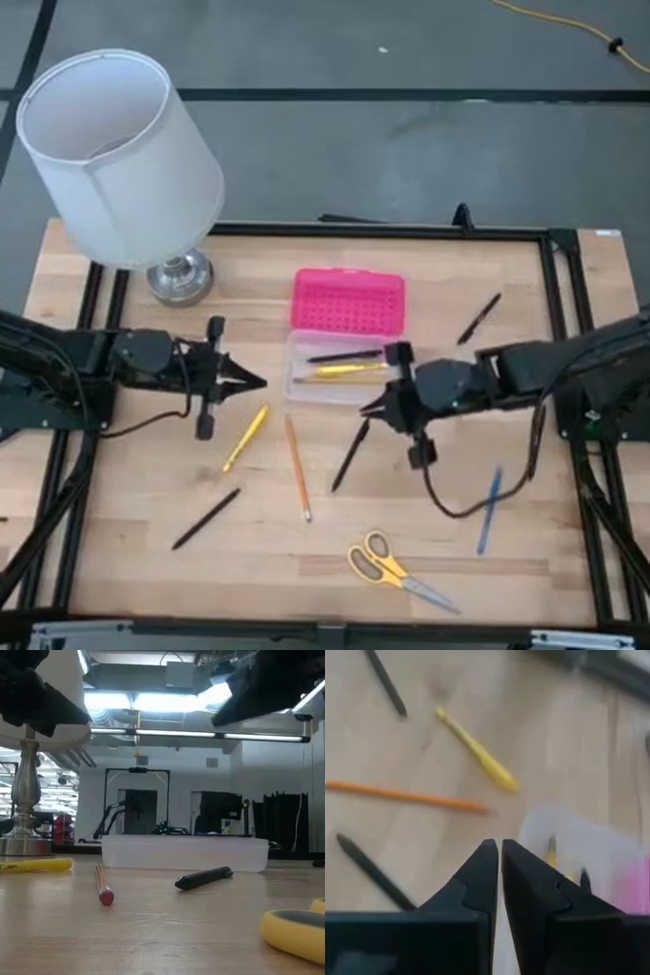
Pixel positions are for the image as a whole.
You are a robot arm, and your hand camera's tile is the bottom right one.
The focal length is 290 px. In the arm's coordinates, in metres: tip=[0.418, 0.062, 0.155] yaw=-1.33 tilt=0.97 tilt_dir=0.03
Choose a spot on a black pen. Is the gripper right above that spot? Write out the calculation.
Black pen: pixel (376, 872)
Spot straight below the gripper: (425, 937)
Error right in the picture ≈ -0.047 m
Error up in the picture ≈ 0.047 m
Picture right, in the arm's axes = (cos(yaw), sin(yaw)) = (cos(-1.33), sin(-1.33)) = (0.238, -0.971)
Picture up, in the arm's axes = (-sin(yaw), cos(yaw)) = (0.971, 0.238)
Move = error right · picture right + error up · picture up = -0.047 · (0.238, -0.971) + 0.047 · (0.971, 0.238) = (0.034, 0.057) m
New position = tip + move = (0.418, 0.062) + (0.034, 0.057) = (0.452, 0.119) m
Distance to move = √(0.034² + 0.057²) = 0.066 m
Lined up (within 0.02 m)? 0.066 ≥ 0.02, so no
